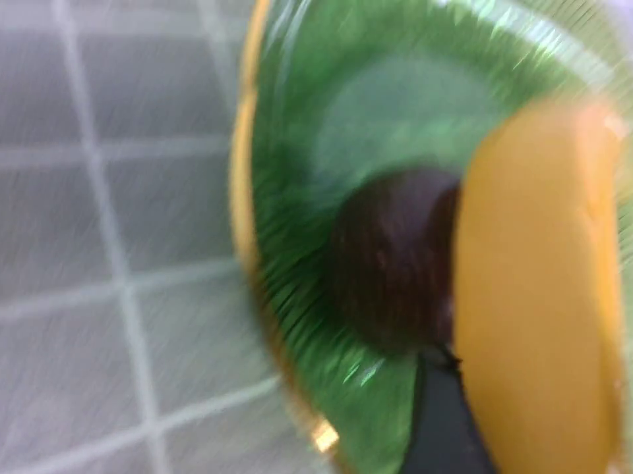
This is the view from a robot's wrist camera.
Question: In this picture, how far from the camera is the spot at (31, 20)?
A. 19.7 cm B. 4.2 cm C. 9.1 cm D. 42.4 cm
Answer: A. 19.7 cm

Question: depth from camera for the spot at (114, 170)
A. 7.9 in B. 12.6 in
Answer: A. 7.9 in

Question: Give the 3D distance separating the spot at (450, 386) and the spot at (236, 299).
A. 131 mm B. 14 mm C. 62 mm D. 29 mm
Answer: A. 131 mm

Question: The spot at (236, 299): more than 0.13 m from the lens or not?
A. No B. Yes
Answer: B. Yes

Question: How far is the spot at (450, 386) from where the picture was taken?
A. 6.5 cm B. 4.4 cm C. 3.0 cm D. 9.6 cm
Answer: D. 9.6 cm

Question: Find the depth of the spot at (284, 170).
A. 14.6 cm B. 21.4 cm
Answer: B. 21.4 cm

